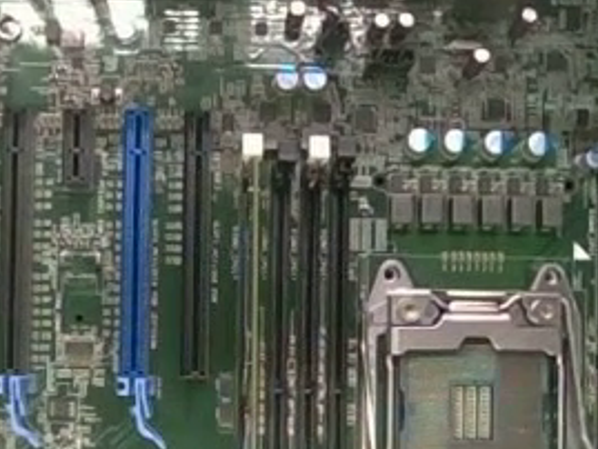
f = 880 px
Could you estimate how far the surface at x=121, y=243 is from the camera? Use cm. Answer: 30.3 cm
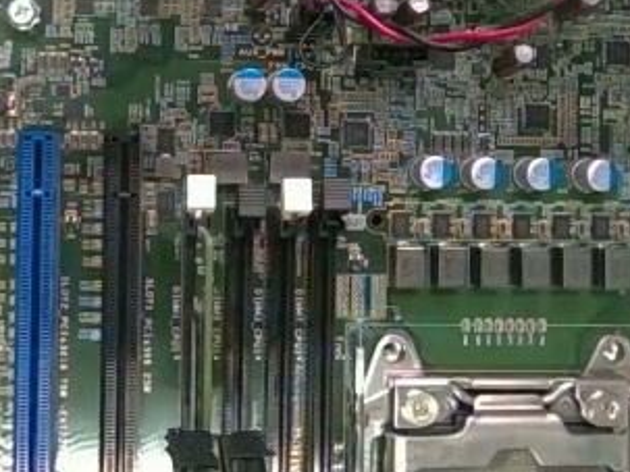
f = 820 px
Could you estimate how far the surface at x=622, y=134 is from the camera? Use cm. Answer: 22.5 cm
